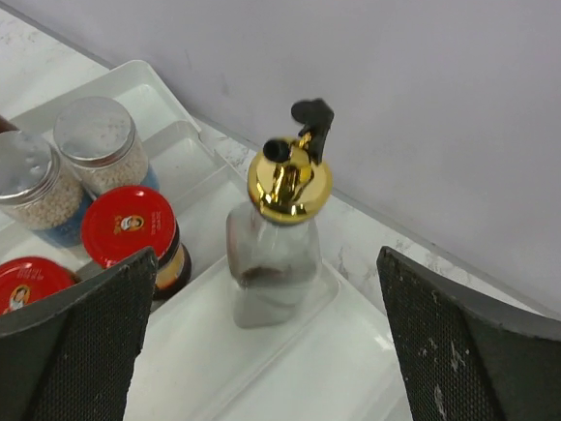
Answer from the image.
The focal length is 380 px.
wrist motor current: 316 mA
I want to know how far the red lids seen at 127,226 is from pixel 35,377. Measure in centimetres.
Around 20.6 cm, point to point.
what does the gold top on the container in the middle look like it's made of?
it looks like shiny metal.
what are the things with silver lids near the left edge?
they're clear jars with pale grainy stuff inside.
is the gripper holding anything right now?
no, nothing
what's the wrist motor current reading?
the wrist motor current is 316 mA.
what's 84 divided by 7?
12
